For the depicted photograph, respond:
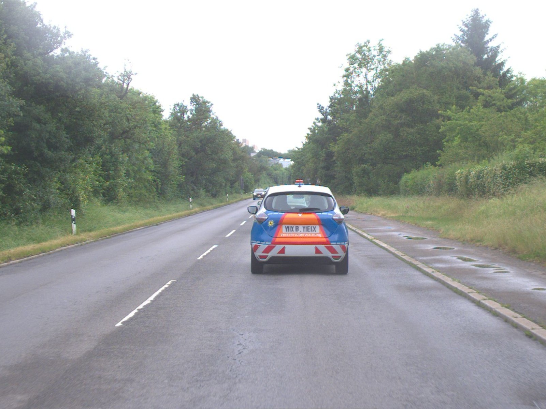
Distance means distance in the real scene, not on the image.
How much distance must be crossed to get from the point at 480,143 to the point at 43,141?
32467 millimetres

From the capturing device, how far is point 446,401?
8.46 m

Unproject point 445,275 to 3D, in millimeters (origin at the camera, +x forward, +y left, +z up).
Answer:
(19593, -2892, -1195)

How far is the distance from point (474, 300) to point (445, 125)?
64584 millimetres

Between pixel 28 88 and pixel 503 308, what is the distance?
3238 centimetres

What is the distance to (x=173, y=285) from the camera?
18175 mm

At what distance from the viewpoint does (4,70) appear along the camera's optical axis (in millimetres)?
37573

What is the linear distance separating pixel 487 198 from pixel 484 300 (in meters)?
36.4

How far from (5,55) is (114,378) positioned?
102ft

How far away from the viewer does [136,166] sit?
246 feet

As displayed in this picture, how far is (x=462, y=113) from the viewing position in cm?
6659

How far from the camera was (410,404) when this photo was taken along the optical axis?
27.1 ft

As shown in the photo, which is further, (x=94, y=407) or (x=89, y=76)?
(x=89, y=76)

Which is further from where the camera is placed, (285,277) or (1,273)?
(1,273)

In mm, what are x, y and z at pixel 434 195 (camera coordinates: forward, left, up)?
(67998, -9401, 531)

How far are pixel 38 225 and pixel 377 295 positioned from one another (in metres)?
28.7

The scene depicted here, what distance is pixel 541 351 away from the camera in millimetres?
11012

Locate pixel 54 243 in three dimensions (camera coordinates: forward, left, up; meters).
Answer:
(32.81, 6.11, -1.09)

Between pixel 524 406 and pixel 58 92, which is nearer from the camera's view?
pixel 524 406

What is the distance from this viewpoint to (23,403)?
8.31 meters

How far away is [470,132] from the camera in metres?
66.4

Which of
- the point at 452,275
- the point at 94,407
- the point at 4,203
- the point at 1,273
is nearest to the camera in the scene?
the point at 94,407

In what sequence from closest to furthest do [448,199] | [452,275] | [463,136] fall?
1. [452,275]
2. [448,199]
3. [463,136]
